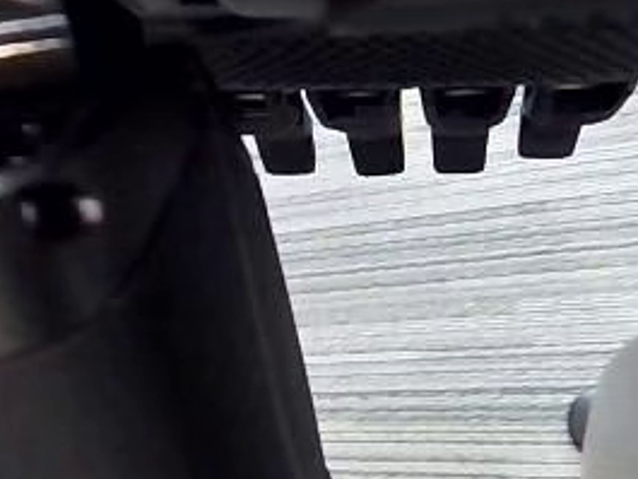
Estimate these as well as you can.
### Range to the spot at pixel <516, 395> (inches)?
About 21.0in

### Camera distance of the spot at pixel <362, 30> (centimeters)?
About 5.9cm

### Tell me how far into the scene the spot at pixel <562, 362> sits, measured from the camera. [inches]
About 20.6in

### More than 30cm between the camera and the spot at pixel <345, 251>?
Yes

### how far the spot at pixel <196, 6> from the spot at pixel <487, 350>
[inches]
About 20.6in

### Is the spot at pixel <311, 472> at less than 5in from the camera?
Yes

